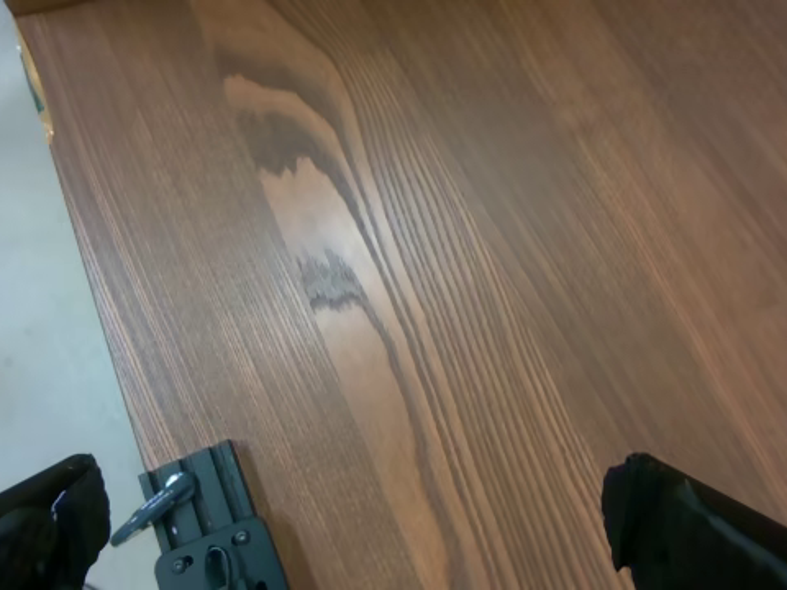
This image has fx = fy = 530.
Before approaching the black clamp at (210, 531), the arm must first move 10 centimeters to the left and 21 centimeters down.
The approach depth from the fingertips to the black clamp at (210, 531) is about 16 centimeters.
